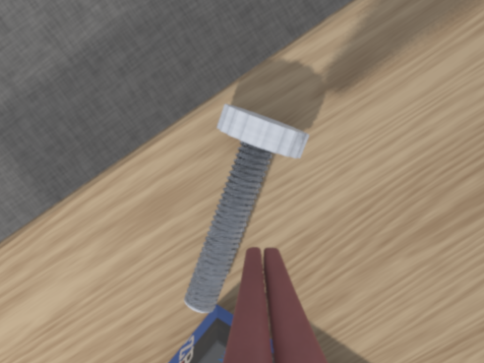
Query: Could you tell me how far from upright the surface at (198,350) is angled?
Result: 0 degrees
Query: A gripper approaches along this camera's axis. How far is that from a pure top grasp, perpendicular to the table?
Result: 14 degrees
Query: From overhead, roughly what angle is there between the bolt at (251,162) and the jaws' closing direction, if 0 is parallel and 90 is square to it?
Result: 71 degrees
